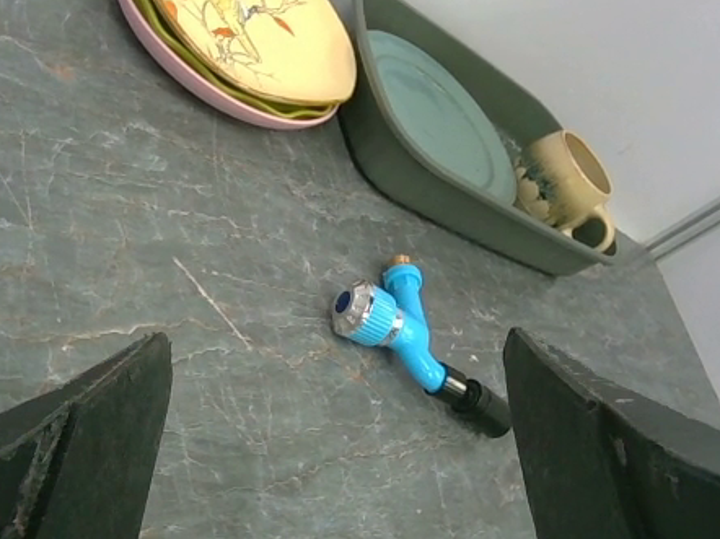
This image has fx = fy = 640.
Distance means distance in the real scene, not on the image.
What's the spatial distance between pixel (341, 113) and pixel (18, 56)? 26.3 centimeters.
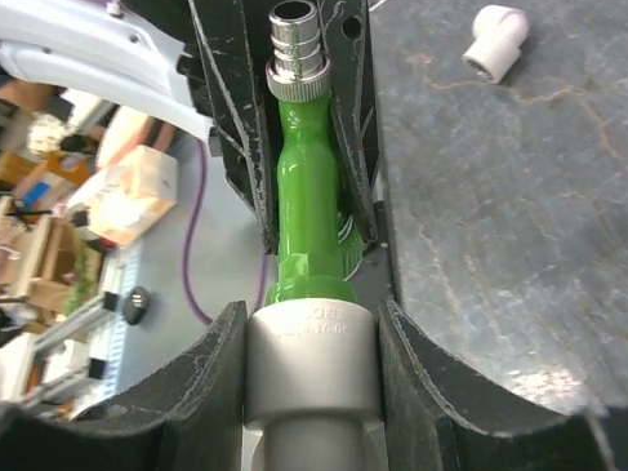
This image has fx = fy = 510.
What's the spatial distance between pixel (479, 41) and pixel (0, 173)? 476.6 centimeters.
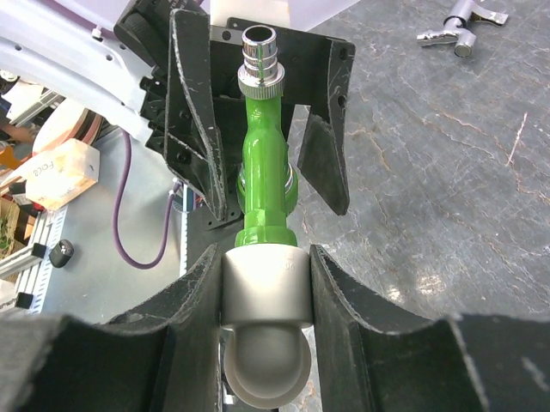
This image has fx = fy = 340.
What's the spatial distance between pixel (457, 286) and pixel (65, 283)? 64.1 centimeters.
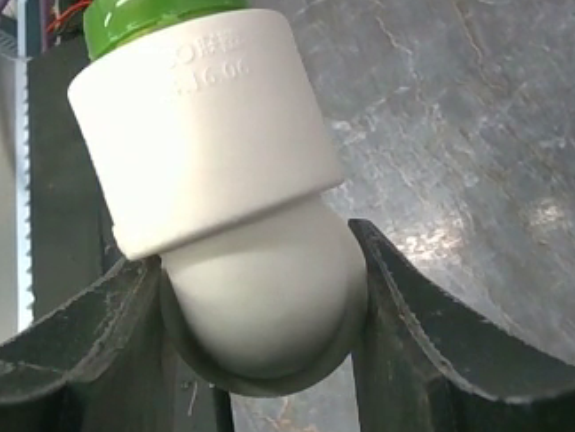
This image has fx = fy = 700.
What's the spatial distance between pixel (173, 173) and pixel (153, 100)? 1.1 centimeters.
